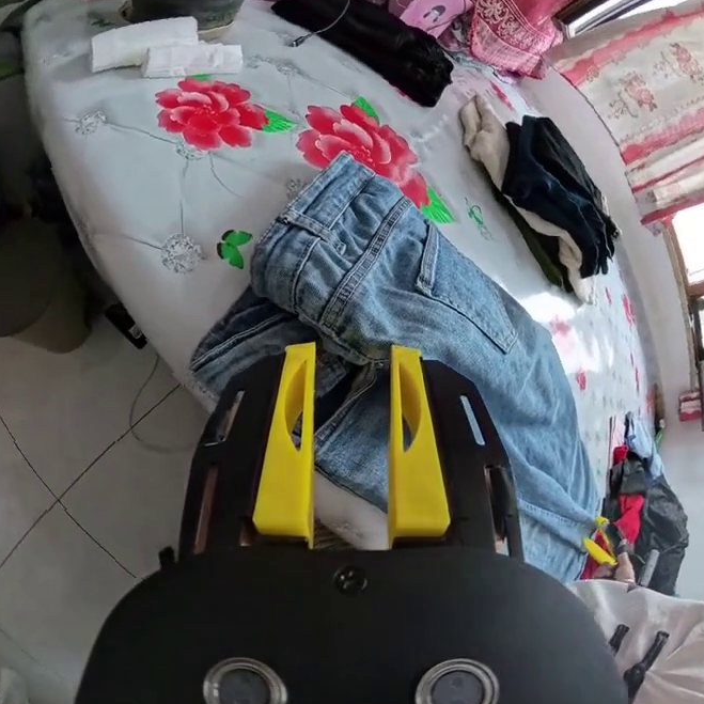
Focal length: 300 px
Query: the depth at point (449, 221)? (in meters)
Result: About 0.463 metres.
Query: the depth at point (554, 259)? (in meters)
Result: About 0.642 metres.
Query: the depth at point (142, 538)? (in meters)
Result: About 0.801 metres.
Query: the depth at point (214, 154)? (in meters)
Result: About 0.267 metres.
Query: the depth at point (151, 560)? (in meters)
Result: About 0.795 metres.
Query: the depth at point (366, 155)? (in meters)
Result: About 0.389 metres.
